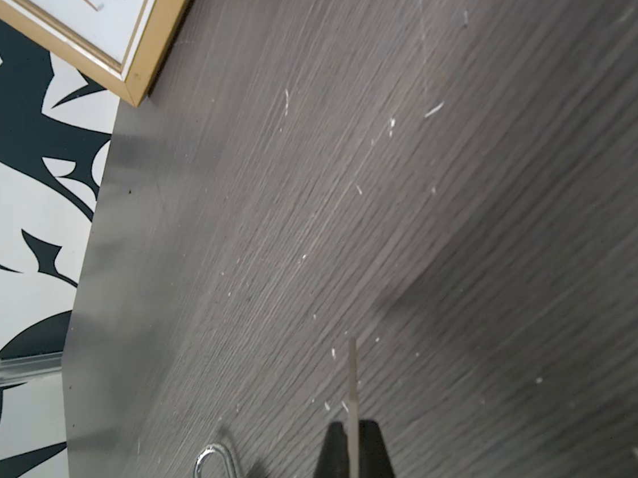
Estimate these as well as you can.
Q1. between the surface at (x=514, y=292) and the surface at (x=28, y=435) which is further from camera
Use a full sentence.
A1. Ranking the surface at (x=514, y=292) and the surface at (x=28, y=435) by depth, the farther comes out as the surface at (x=28, y=435).

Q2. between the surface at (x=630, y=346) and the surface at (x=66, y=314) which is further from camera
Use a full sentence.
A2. Ranking the surface at (x=630, y=346) and the surface at (x=66, y=314) by depth, the farther comes out as the surface at (x=66, y=314).

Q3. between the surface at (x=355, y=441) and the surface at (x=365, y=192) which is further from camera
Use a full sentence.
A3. Ranking the surface at (x=355, y=441) and the surface at (x=365, y=192) by depth, the farther comes out as the surface at (x=365, y=192).

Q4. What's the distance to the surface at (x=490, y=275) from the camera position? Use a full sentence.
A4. From the viewpoint of this photo, the surface at (x=490, y=275) is 0.104 m away.

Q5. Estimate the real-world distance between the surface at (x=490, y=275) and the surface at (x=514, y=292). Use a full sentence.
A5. Between the surface at (x=490, y=275) and the surface at (x=514, y=292), the distance is 0.008 m.

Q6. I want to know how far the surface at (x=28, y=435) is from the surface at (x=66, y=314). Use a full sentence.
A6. The distance of the surface at (x=28, y=435) from the surface at (x=66, y=314) is about 0.214 m.

